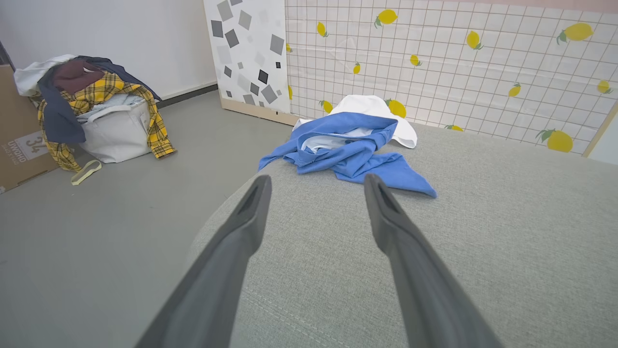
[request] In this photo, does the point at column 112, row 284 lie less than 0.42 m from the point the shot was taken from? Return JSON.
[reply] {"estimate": false}
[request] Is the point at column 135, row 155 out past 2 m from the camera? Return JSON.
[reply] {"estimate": false}
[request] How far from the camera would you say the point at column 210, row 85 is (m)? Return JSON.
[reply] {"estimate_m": 1.90}
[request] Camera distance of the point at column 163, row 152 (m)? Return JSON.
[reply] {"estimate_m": 1.09}
